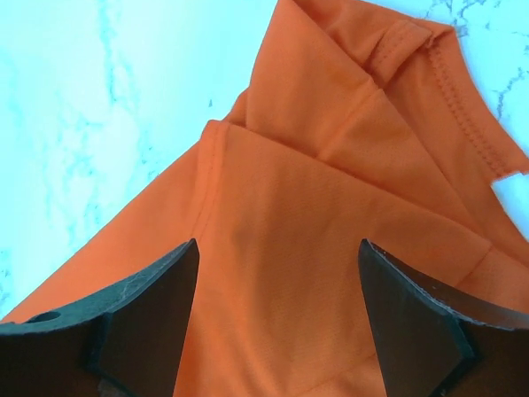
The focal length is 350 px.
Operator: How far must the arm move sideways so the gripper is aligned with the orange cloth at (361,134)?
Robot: 37 millimeters right
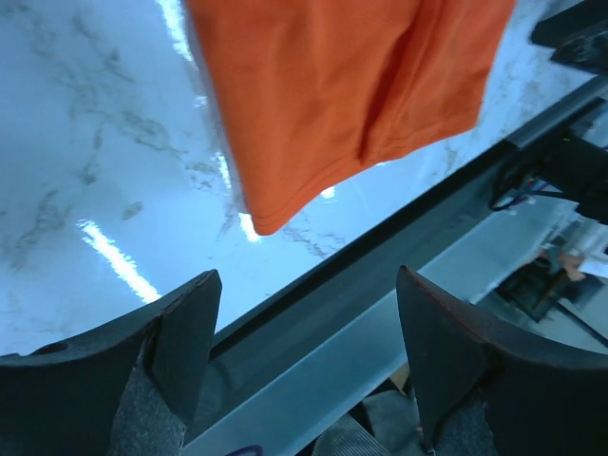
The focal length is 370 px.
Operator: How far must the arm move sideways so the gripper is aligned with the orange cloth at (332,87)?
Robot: 13 millimeters right
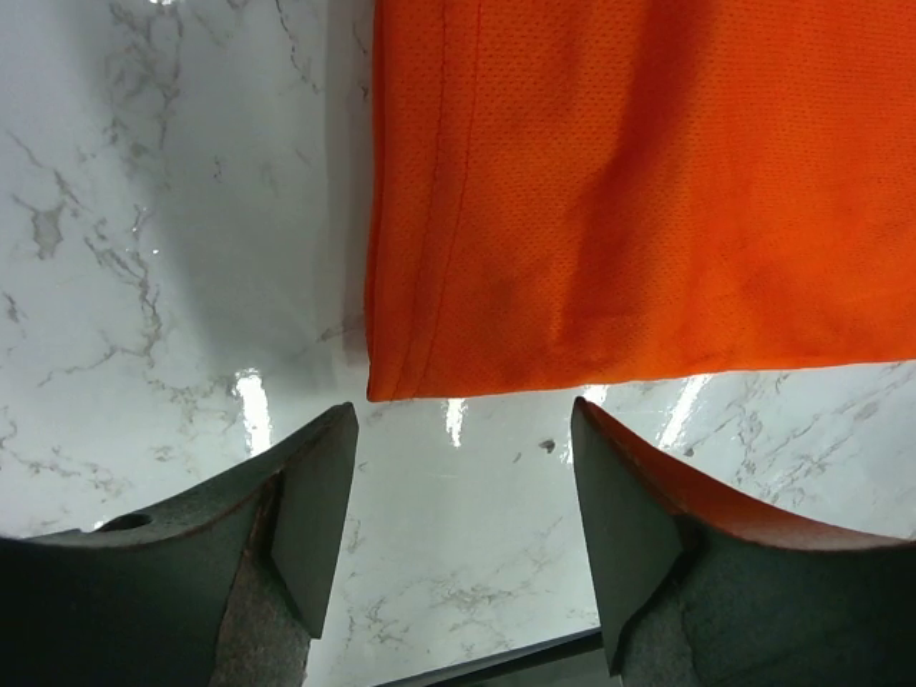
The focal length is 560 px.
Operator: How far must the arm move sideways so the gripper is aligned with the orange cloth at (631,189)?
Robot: 41 millimeters right
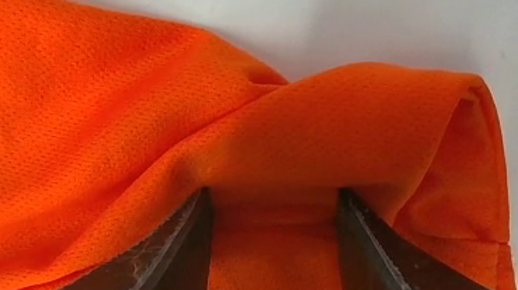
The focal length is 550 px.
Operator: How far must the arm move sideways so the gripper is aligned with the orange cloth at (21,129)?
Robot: 66 millimeters left
